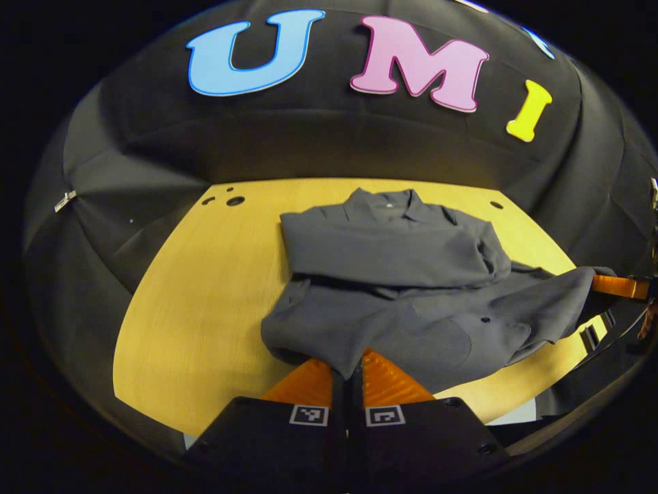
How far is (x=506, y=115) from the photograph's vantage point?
14.89 inches

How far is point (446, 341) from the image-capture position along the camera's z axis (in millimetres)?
175

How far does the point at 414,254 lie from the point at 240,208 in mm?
441

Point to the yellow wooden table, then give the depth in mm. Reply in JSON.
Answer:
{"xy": [206, 302], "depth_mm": 304}

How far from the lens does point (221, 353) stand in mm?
238

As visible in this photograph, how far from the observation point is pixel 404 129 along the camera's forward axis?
1.623 feet

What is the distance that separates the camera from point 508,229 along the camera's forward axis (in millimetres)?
487

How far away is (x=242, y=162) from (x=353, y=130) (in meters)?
0.333

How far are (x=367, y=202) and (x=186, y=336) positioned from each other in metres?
0.506

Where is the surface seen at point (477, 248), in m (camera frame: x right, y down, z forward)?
(0.248, 0.001, 0.309)

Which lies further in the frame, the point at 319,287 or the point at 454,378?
the point at 319,287

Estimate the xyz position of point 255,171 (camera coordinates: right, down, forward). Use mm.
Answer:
(-229, -262, 611)

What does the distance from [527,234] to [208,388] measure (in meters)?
0.862

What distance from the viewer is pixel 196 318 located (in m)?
0.278

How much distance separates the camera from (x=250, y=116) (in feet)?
1.430

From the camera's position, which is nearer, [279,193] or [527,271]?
[527,271]

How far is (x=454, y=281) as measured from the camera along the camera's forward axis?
28.0 centimetres

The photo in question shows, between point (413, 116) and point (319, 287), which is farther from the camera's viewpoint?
point (413, 116)
